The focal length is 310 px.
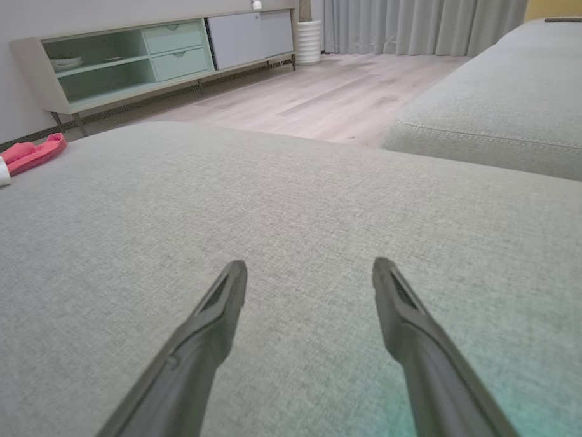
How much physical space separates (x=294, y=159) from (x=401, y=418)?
23.1 cm

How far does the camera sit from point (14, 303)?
0.16 meters

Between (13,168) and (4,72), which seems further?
(4,72)

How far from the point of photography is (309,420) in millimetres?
94

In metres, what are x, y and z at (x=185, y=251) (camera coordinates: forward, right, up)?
(0.178, -0.059, -0.019)

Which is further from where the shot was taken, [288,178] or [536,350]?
[288,178]

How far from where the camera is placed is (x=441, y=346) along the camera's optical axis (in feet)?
0.23

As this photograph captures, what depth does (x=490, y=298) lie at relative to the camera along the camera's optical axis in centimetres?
12.4

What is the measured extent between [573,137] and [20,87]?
8.131 feet

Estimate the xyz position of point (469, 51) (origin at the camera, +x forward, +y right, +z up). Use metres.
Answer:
(3.086, 1.753, 1.646)

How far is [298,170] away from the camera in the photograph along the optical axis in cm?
26.3

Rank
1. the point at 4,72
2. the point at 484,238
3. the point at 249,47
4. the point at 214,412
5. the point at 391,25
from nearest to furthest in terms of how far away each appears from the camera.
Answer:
the point at 214,412 < the point at 484,238 < the point at 4,72 < the point at 249,47 < the point at 391,25

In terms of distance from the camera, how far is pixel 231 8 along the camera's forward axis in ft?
9.18

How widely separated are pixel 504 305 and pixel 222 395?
0.379 ft

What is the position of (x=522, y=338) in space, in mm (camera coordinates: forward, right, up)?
(107, 86, -44)

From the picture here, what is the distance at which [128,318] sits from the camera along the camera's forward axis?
0.14m

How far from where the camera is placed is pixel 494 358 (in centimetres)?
10.2

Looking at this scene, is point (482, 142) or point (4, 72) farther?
point (4, 72)

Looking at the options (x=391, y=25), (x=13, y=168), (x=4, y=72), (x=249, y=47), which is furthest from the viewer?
(x=391, y=25)

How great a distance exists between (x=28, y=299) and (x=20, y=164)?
0.864 feet

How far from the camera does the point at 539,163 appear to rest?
1.271 ft

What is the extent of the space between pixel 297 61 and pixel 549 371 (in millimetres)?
3596

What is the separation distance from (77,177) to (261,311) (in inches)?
10.60
